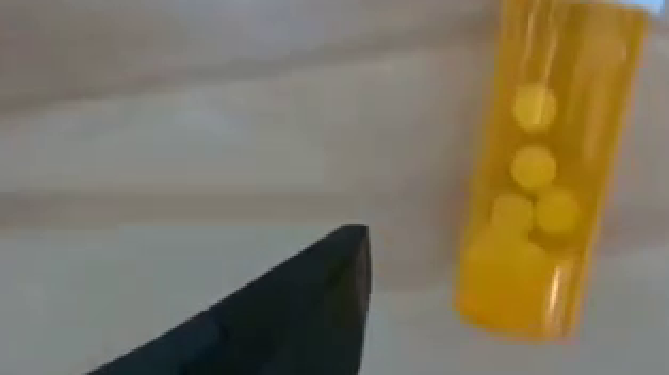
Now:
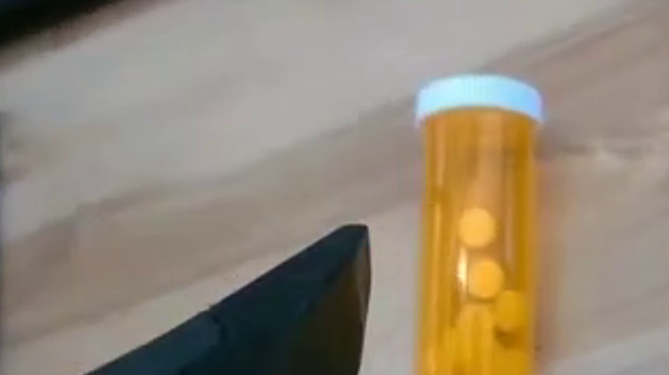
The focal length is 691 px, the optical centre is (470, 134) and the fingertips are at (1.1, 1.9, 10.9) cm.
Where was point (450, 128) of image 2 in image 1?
[550, 6]
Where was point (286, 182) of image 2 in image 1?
out of view
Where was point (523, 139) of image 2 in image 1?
[633, 39]
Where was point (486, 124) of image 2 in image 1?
[596, 17]
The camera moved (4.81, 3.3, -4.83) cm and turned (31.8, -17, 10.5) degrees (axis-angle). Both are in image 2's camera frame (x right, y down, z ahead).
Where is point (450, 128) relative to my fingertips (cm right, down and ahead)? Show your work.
Match in image 1: (550, 6)
Lens distortion: small
With the camera's turn undone = (550, 6) rotated by (-31.8, 17, -10.5) degrees = (796, 374)
Disparity in x = 796 − 450 = 346 px
Pixels from centre = 796 − 470 = 326 px
Depth = (focal length × move right − pixels from centre × move ahead) ÷ disparity = (691 × 4.81 − 326 × (-4.83)) ÷ 346 = (3323.71 − (-1574.58)) ÷ 346 = 4898.29 ÷ 346 = 14.2 cm
Right of the camera = (x − centre x) × depth ÷ focal length = (450 − 470) × 14.2 ÷ 691 = -0.4 cm
Down from the camera = (y − centre y) × depth ÷ focal length = (128 − 134) × 14.2 ÷ 691 = -0.1 cm
Offset = (right, down, depth) − fingertips = (-0.4, -0.1, 14.2) − (1.1, 1.9, 10.9) = (-1.5, -2.0, 3.3) cm
Is that point where the fingertips would close? no
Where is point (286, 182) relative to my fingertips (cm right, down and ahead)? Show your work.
Match in image 1: out of view, so can't triangulate
Depth by eye ≈ 16.7 cm
Right of the camera = (x − centre x) × depth ÷ focal length = (286 − 470) × 16.7 ÷ 691 = -4.4 cm
Down from the camera = (y − centre y) × depth ÷ focal length = (182 − 134) × 16.7 ÷ 691 = 1.2 cm
Offset = (right, down, depth) − fingertips = (-4.4, 1.2, 16.7) − (1.1, 1.9, 10.9) = (-5.5, -0.7, 5.8) cm
Is that point where the fingertips would close? no
